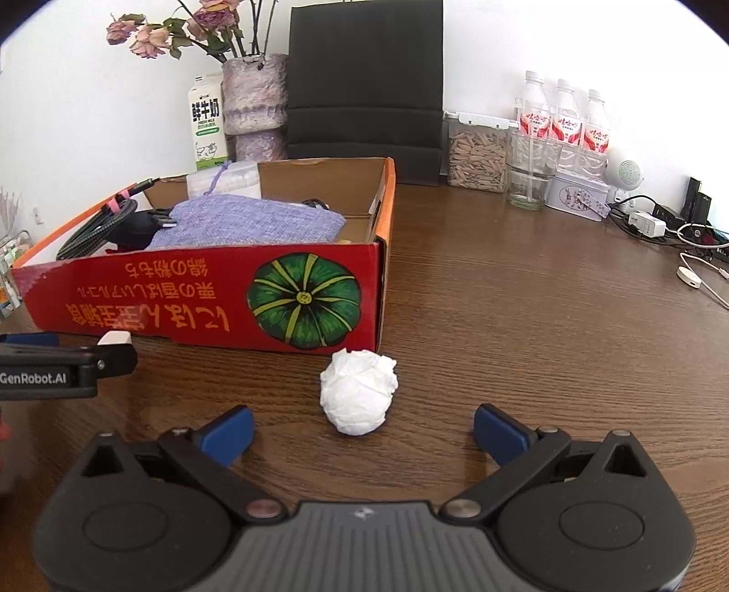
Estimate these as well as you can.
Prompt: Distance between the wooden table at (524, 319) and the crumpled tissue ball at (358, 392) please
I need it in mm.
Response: 146 millimetres

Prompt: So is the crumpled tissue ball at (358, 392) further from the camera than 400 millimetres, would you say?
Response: No

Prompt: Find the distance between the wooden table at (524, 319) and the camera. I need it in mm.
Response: It's 226 millimetres away.

